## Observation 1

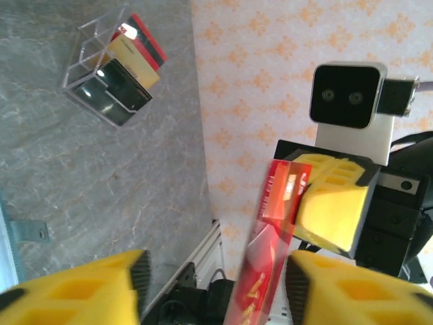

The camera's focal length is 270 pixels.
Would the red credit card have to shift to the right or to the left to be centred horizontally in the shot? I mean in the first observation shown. right
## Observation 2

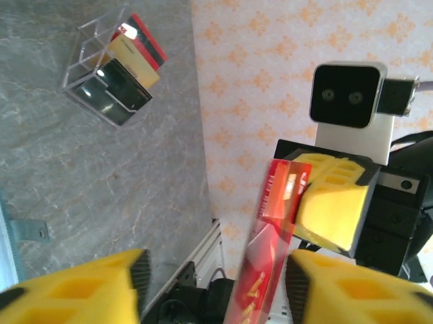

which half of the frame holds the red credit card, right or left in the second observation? left
